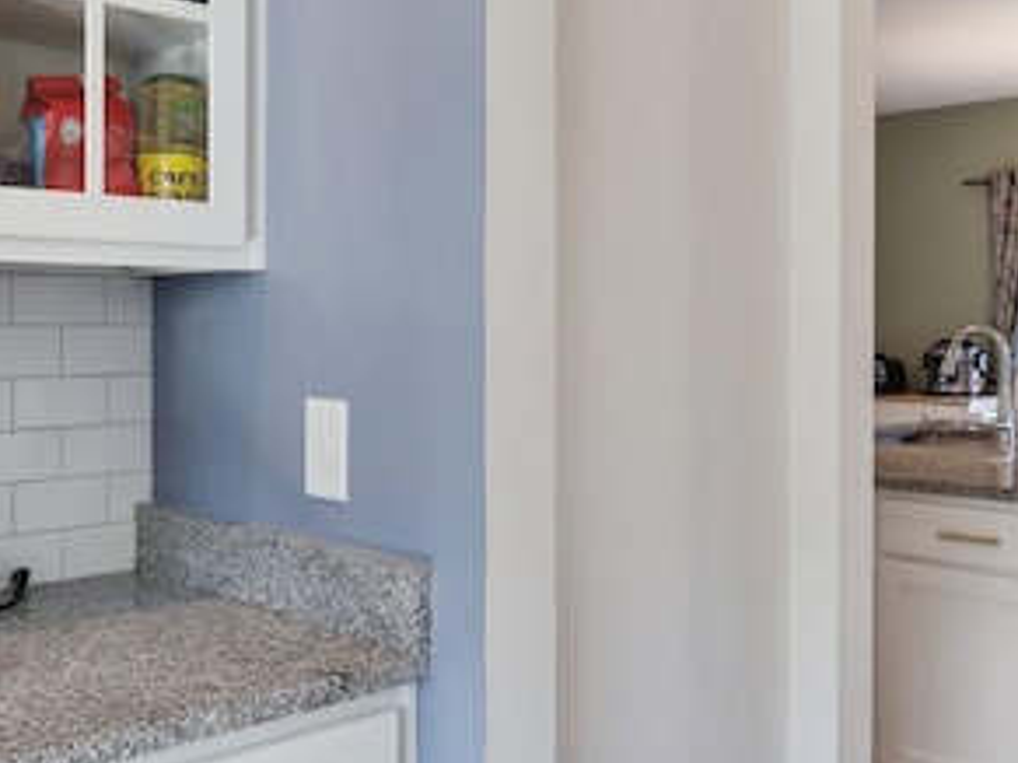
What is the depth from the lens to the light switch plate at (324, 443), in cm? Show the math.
Opposite edges: (327, 397), (327, 501)
True size across the view ≈ 13.0 cm
Apparent size = 501 - 397 = 104 px
Focal length ≈ 1230 px
Depth = focal length * true size / apparent size = 1230 * 13.0 / 104 = 153.8 cm
